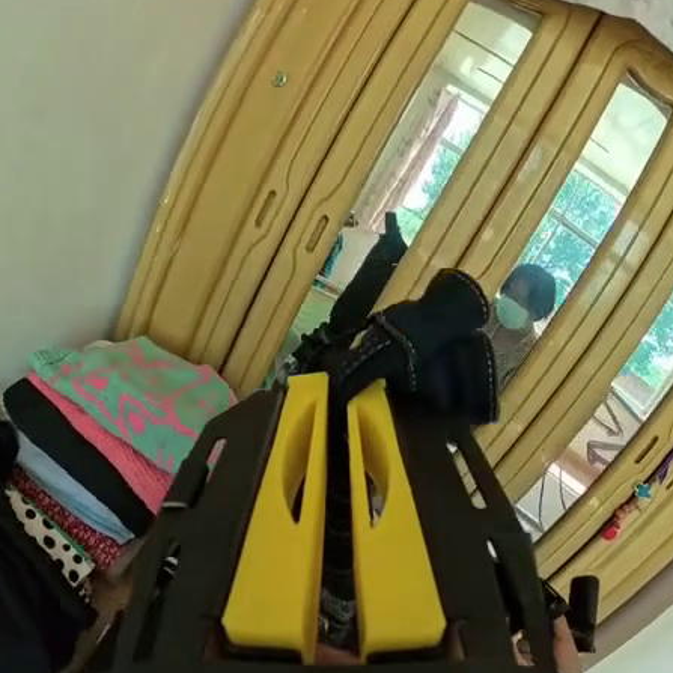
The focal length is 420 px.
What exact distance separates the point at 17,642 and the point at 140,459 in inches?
18.98

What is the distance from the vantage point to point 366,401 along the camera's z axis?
0.357 feet

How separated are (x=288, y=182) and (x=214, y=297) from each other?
0.42 m

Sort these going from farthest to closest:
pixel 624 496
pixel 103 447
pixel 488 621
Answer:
pixel 624 496 → pixel 103 447 → pixel 488 621

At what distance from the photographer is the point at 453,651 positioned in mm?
55

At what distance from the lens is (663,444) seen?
1182 millimetres

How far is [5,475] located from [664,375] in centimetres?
196.5

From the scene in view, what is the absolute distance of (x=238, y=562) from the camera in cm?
6.7

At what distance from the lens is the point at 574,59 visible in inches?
39.20

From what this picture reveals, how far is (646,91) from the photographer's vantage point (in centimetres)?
97.6

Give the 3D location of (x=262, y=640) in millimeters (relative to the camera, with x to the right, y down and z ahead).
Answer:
(-12, 48, 56)

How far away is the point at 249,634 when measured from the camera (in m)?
0.06

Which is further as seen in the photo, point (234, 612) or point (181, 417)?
point (181, 417)

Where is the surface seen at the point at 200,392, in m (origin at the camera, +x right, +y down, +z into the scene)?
(-0.365, 0.144, 1.098)

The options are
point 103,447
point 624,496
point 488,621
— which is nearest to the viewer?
point 488,621

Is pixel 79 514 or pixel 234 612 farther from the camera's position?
pixel 79 514

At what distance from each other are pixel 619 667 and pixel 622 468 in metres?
1.06

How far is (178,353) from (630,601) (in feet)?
7.05

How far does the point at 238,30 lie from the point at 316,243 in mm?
735

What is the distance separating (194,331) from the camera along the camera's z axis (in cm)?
134.3

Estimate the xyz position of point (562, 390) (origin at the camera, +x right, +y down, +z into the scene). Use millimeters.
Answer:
(732, 160, 1253)

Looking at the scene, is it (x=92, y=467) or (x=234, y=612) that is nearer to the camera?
(x=234, y=612)

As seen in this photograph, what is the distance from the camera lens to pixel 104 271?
126.3 cm
